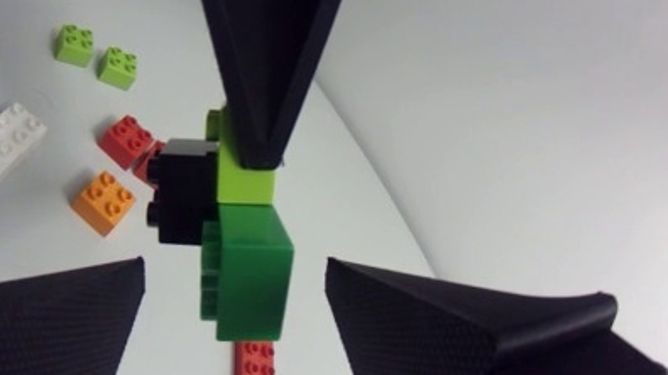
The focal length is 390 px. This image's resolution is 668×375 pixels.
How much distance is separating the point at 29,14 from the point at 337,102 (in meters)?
0.575

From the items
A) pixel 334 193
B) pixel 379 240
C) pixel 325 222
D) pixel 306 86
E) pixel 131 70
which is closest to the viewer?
pixel 306 86

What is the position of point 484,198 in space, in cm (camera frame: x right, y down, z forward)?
(27.5, 2.2, 66.2)

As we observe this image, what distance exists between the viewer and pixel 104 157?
25.1 centimetres

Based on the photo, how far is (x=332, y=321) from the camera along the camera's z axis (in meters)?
0.376

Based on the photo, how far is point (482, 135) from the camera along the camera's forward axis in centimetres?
64.7

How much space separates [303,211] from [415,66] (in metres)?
0.387

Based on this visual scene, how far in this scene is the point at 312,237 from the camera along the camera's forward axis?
0.428 m

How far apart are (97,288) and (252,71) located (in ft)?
0.226

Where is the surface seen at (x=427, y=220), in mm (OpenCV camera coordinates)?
(177, 62, 711)

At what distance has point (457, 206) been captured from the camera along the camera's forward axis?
2.246ft

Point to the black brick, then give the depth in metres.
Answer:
(171, 191), 0.115 metres

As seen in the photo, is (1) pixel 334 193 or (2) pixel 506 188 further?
(2) pixel 506 188

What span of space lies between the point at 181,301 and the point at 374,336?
7.94 inches

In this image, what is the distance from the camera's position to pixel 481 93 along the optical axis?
2.084 ft

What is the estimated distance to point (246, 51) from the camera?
3.83 inches

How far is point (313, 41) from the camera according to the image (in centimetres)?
9.8

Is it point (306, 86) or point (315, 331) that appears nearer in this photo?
point (306, 86)
